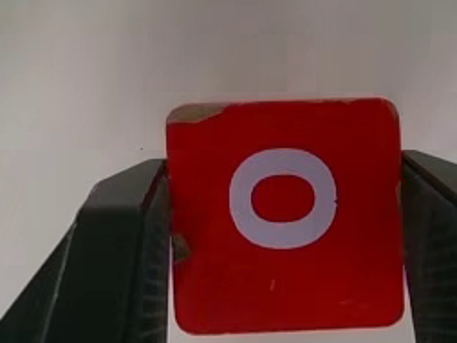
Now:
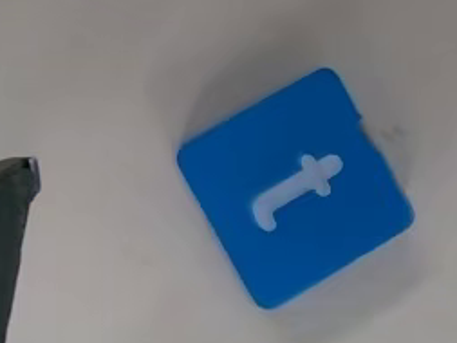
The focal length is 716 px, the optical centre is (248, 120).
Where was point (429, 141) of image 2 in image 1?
hidden
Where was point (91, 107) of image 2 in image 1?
hidden
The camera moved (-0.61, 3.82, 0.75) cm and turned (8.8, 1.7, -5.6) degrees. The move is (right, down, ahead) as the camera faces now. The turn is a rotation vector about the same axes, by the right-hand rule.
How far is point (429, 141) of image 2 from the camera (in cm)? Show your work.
Match in image 1: hidden, so can't triangulate
Depth: about 13.9 cm
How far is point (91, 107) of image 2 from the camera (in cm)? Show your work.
Match in image 1: hidden, so can't triangulate
Depth: about 13.5 cm
